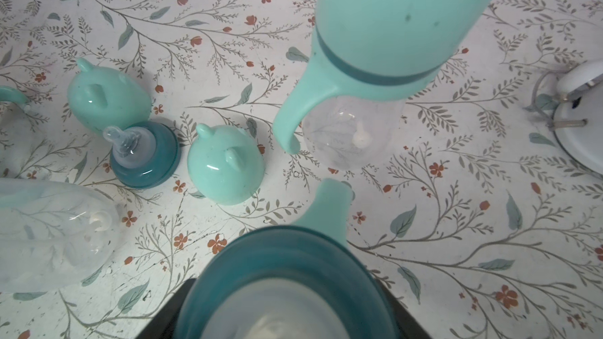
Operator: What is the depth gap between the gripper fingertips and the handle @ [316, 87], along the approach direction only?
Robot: approximately 0.061 m
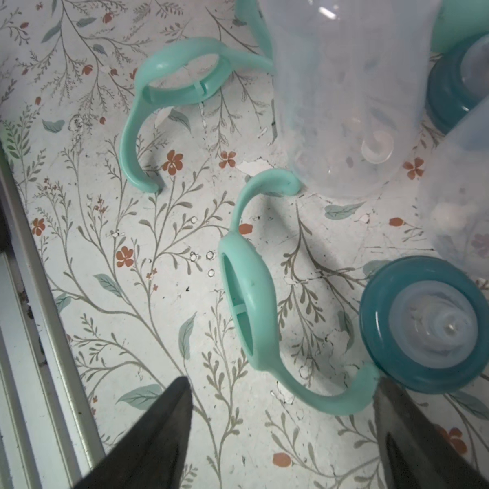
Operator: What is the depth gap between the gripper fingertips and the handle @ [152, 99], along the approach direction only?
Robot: approximately 0.151 m
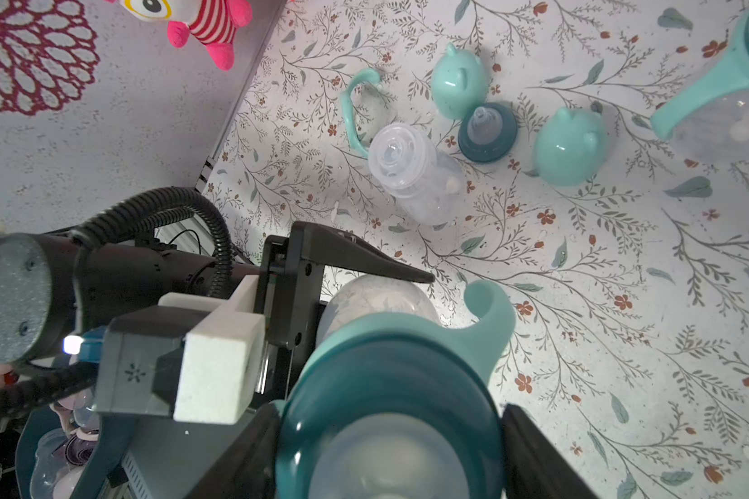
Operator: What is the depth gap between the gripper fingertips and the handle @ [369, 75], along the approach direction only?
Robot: approximately 0.433 m
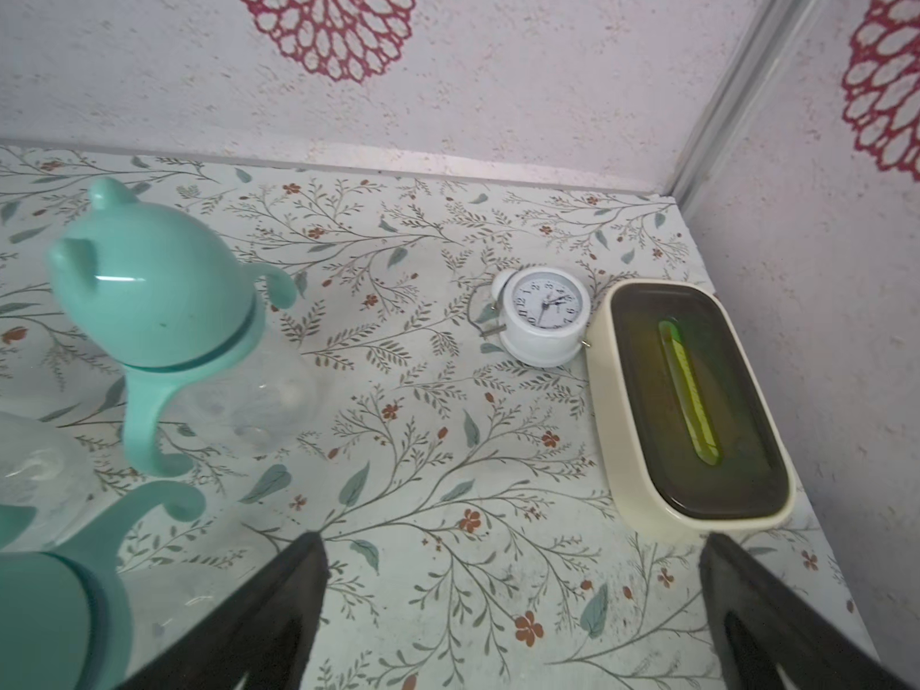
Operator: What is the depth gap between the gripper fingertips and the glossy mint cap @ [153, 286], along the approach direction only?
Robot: approximately 0.088 m
